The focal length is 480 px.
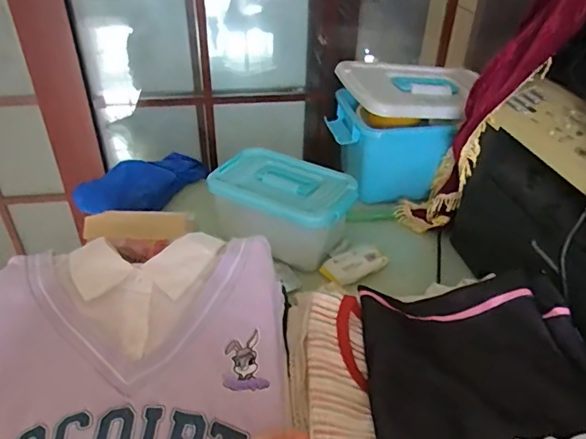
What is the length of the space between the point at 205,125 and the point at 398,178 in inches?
15.22

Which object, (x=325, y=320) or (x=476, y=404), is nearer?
(x=476, y=404)

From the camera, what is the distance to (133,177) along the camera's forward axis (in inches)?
31.46

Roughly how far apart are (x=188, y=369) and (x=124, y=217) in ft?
0.983

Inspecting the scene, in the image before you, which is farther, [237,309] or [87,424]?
[237,309]

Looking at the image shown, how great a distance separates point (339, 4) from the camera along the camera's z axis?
87.5cm

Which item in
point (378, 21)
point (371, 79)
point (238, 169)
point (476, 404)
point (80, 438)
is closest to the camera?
point (80, 438)

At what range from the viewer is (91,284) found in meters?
0.467

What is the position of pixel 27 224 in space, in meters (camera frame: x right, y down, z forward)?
(-0.602, 0.011, 1.061)

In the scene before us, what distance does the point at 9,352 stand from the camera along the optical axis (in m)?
0.422

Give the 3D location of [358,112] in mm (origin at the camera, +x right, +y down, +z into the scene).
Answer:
(112, -185, 827)

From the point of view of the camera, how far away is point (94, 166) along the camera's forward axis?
101.8 cm

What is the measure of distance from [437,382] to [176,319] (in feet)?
0.820

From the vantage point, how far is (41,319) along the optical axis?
440 millimetres

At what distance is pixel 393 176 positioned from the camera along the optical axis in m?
0.792

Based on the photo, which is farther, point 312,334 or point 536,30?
point 536,30

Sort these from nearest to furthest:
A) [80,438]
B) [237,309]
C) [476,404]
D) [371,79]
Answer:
1. [80,438]
2. [476,404]
3. [237,309]
4. [371,79]

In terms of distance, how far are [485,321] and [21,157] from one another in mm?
908

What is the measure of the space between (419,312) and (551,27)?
341 mm

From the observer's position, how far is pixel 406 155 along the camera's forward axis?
30.54 inches

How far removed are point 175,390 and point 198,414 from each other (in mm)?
30

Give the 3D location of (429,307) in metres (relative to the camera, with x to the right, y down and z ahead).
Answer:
(0.152, 0.099, 0.540)

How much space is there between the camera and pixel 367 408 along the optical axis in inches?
16.48
